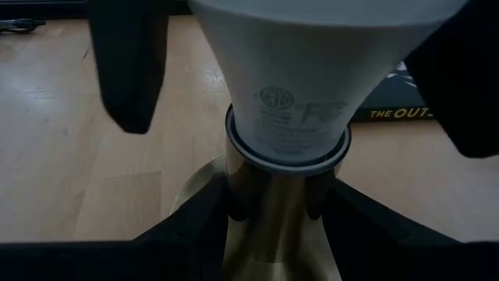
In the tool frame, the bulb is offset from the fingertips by 0 centimeters right, 5 centimeters up and 5 centimeters back.
